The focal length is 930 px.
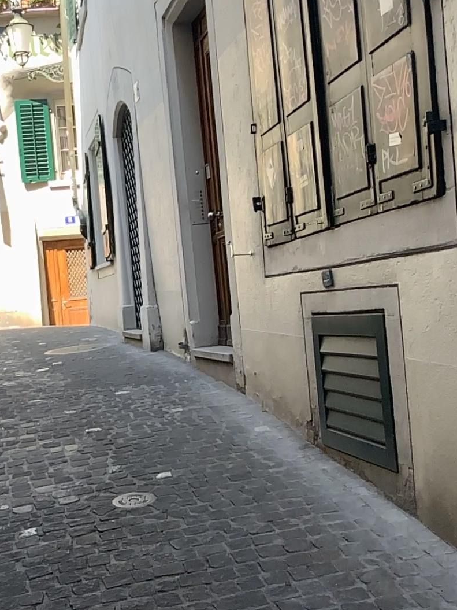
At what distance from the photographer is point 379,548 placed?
3261mm

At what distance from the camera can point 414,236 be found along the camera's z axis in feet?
10.8

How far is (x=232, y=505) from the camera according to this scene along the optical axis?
3815mm

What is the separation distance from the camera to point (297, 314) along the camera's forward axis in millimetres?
4687

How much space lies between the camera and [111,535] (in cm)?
360

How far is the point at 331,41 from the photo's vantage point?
385cm

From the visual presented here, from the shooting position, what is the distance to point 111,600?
3.01 meters

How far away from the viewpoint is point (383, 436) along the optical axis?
12.3 ft

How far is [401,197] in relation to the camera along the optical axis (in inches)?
133
